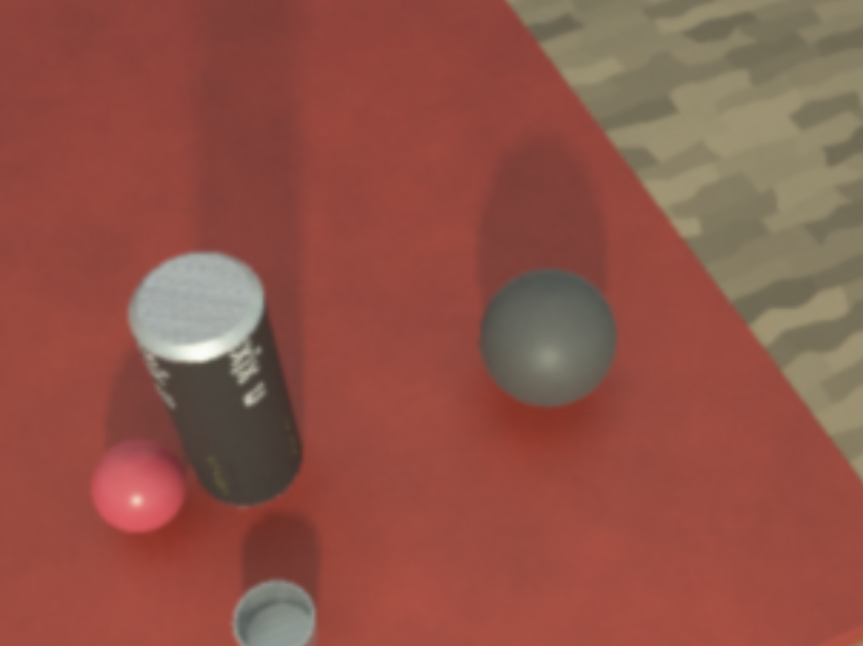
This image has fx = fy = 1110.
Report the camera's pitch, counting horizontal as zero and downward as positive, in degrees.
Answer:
55
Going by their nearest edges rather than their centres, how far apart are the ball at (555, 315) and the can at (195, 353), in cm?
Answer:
9
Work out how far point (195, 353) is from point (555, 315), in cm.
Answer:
17
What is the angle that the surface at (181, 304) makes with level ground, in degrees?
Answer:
0
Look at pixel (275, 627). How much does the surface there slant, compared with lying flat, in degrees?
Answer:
0
